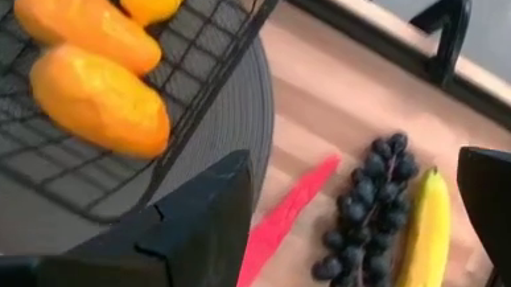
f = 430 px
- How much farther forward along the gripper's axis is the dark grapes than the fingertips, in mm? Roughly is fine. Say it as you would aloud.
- two hundred seventeen millimetres
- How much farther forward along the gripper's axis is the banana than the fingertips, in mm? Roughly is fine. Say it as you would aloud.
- two hundred five millimetres
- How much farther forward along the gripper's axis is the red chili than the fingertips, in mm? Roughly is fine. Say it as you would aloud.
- two hundred nine millimetres
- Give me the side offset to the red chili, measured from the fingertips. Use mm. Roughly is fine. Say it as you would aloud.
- forty millimetres left
